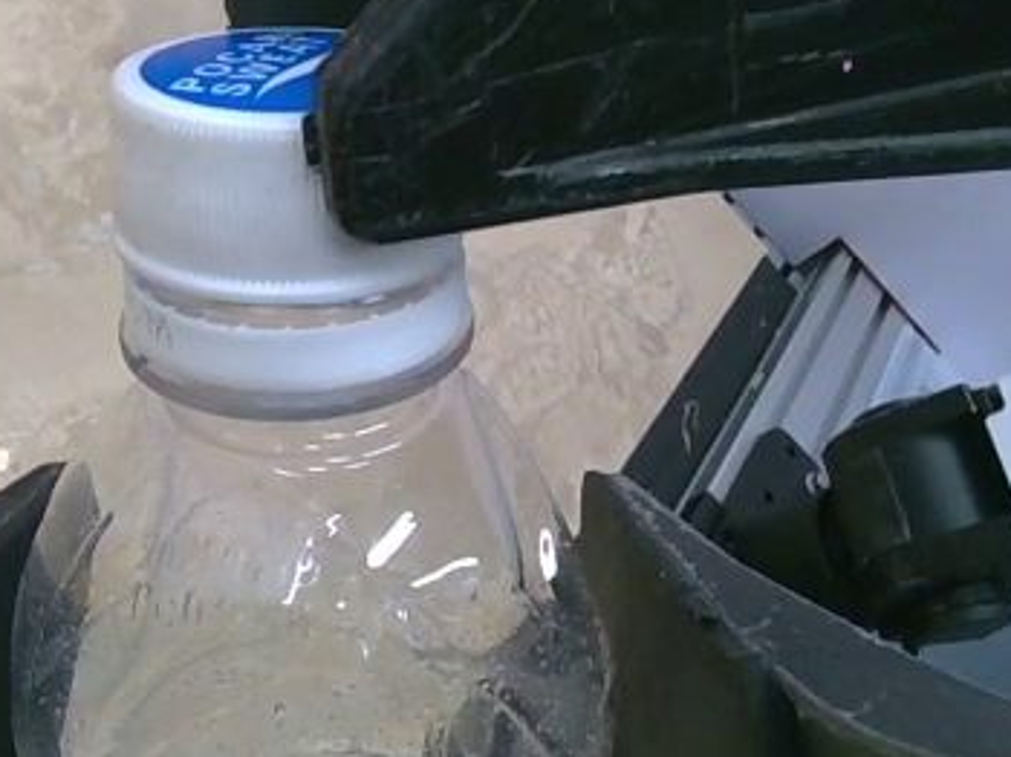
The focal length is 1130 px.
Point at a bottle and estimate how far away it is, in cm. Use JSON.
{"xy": [310, 663], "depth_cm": 9.6}
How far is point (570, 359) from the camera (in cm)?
54.7
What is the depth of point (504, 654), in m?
0.10
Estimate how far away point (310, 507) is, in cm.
10.0
